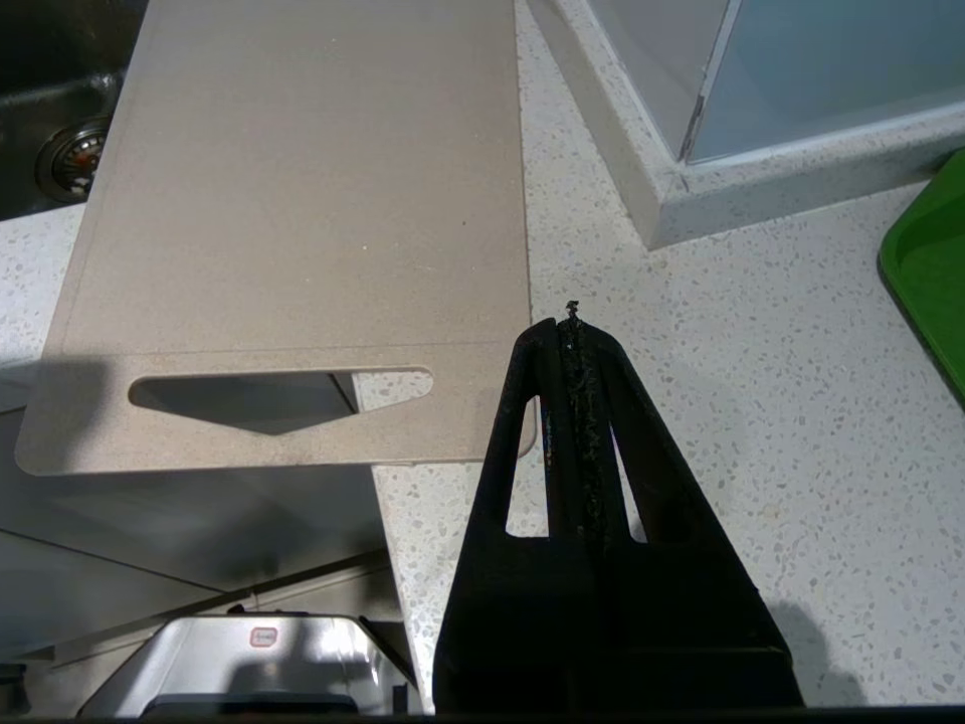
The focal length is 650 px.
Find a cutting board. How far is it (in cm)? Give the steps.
Pixel: (300, 222)
Edge pixels: (77, 237), (526, 237)
Apparent size = 526 − 77 = 449 px
Actual size ≈ 26.3 cm
Distance = focal length × actual size / apparent size = 650 × 26.3 / 449 = 38.1 cm
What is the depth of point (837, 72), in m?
0.304
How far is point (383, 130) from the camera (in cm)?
40.6
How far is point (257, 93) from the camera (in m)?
0.420
